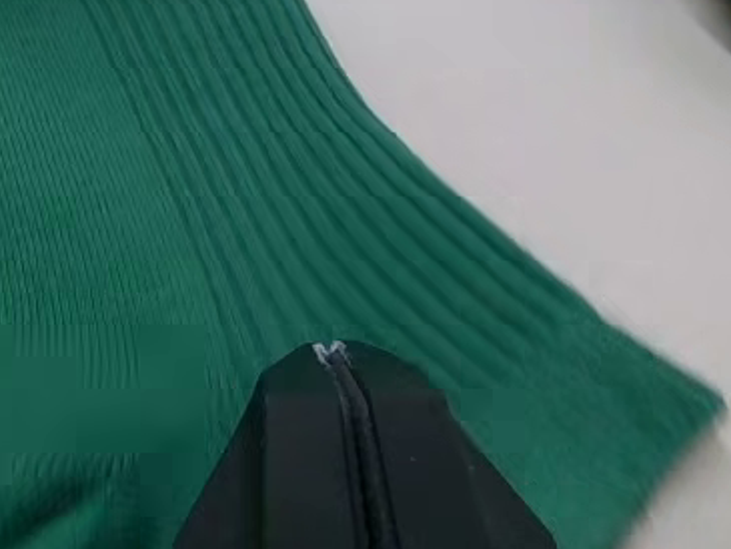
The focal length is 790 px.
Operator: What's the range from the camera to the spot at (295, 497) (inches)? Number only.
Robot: 2.5
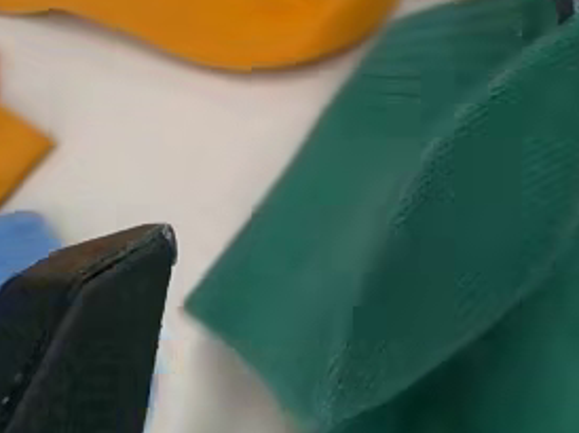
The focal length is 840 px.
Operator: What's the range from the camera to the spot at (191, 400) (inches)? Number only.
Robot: 7.6
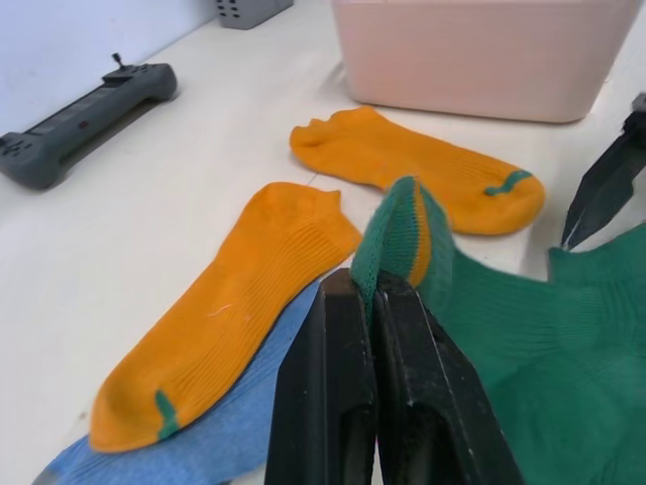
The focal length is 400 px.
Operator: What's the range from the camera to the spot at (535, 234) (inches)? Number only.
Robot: 9.9
